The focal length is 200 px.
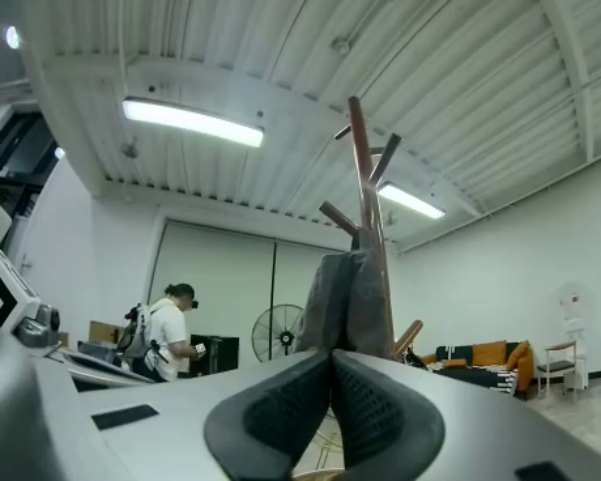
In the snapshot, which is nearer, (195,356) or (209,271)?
(195,356)

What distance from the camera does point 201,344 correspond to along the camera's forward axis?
199.7 cm

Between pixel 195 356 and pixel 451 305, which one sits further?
pixel 451 305

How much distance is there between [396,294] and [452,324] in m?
1.518

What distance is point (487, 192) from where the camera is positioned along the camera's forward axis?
2568mm

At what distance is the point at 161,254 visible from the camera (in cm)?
319.1

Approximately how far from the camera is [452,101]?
4.785ft

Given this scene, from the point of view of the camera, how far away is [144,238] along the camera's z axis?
2.972 m

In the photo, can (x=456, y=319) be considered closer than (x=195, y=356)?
No

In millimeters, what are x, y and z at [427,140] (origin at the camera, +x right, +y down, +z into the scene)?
(1534, -1269, 1998)

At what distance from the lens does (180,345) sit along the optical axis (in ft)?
5.282

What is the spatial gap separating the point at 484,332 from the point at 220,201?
550.4 centimetres

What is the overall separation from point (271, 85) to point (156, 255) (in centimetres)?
315.1

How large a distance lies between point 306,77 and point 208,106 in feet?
3.518

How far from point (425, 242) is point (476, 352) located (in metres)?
2.688

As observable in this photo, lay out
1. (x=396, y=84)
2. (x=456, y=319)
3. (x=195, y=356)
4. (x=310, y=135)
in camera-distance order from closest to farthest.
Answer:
1. (x=396, y=84)
2. (x=195, y=356)
3. (x=310, y=135)
4. (x=456, y=319)

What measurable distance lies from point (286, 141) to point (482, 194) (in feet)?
11.302

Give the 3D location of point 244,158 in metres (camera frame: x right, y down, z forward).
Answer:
(-0.763, -1.098, 2.573)

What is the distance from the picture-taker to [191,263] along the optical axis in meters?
3.334

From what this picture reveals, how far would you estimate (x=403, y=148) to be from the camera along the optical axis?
218.4 cm

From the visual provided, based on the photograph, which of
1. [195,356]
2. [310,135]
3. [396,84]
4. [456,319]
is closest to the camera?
[396,84]

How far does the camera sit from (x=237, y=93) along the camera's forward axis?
1.726m

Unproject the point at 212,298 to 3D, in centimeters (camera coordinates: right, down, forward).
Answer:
(-155.2, 99.3, 328.0)
